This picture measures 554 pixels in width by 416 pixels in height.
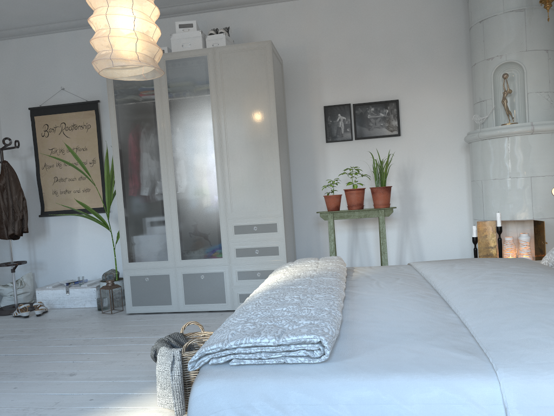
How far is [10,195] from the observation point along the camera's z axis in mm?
4545

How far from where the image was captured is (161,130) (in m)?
4.01

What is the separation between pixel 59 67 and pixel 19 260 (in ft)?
6.81

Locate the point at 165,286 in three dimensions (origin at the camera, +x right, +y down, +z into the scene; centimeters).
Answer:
(-95, 60, 409)

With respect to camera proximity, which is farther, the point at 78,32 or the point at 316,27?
the point at 78,32

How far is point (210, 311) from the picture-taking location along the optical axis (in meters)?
4.08

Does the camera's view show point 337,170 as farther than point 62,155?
No

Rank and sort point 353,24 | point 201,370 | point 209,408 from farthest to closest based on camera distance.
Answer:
1. point 353,24
2. point 201,370
3. point 209,408

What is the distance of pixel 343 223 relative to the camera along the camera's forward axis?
14.9 feet

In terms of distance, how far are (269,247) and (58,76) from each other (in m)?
2.94

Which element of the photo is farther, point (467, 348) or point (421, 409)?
point (467, 348)

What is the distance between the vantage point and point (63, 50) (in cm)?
490

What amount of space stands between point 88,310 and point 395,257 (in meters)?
2.91

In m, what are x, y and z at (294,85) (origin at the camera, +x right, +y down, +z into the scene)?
(0.17, -1.24, 4.55)

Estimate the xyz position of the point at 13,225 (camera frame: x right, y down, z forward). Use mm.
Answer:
(-2493, 83, 4544)

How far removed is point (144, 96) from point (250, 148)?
3.73 metres

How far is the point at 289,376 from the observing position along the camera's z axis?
114cm

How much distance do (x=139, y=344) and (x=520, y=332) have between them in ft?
8.70

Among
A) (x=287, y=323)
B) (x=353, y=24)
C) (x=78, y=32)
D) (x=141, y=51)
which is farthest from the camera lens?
(x=78, y=32)

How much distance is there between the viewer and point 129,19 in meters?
2.19

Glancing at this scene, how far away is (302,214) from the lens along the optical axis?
15.1 ft

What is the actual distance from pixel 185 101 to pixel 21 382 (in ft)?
15.9

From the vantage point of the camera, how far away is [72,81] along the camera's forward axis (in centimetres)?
491
